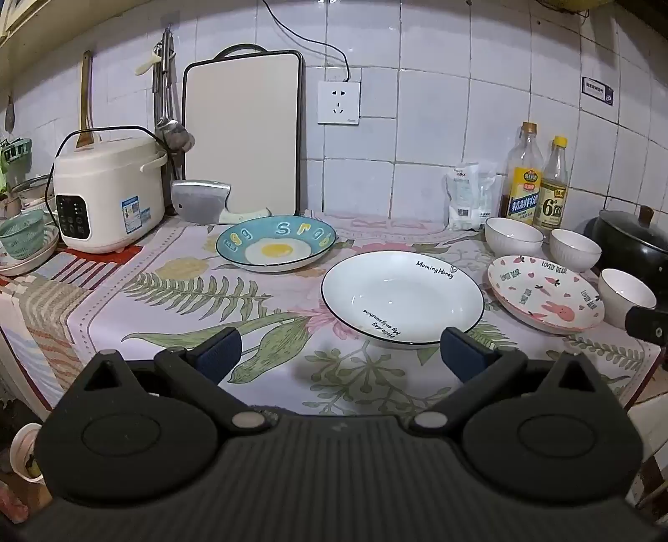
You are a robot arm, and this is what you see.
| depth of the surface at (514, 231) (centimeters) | 54.8 |
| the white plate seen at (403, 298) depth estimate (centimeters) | 40.1 |
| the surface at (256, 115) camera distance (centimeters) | 58.5 |
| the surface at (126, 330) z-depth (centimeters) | 32.9 |
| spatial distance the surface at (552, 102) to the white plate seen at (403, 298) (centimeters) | 59.2 |
